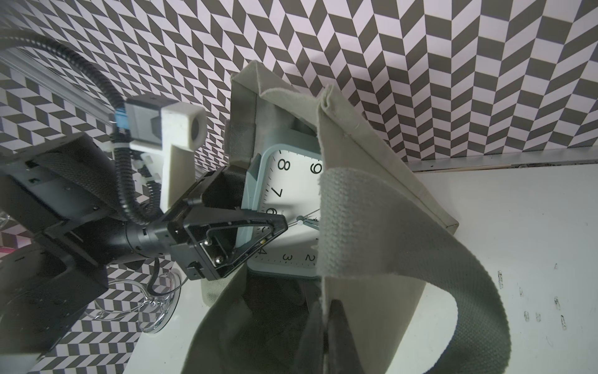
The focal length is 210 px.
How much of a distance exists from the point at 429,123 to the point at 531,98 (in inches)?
4.27

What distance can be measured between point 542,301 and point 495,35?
0.949 ft

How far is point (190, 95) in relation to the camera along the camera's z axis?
419mm

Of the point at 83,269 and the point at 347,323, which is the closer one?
the point at 347,323

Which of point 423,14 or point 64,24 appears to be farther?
point 64,24

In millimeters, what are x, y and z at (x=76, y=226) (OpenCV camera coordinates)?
(-198, 29, 181)

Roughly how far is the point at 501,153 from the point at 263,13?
15.72 inches

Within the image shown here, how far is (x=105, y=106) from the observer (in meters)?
0.565

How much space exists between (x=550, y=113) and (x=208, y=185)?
0.416m

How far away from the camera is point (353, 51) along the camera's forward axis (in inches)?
10.36

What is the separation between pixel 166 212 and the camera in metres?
0.186

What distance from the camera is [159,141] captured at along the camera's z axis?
0.169 meters

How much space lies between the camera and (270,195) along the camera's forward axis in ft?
0.709

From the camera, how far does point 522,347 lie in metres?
0.241

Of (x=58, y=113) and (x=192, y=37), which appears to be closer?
(x=192, y=37)

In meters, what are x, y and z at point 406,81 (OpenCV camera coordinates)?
(0.134, -0.134, 0.275)

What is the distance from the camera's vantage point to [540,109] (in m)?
0.259

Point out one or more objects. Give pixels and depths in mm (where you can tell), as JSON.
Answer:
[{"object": "alarm clock", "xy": [291, 200], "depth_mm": 220}, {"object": "canvas bag", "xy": [372, 308]}]
